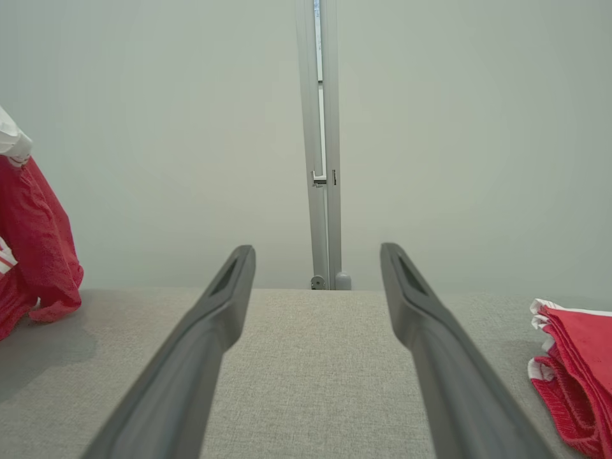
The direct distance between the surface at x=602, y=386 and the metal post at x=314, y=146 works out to 0.530 m.
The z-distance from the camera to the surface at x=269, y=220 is 0.676 m.
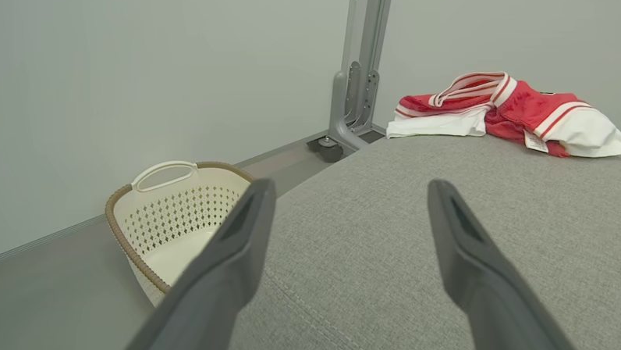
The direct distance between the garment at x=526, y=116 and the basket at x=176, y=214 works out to 0.528 m.
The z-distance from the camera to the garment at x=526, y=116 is 0.406 m.
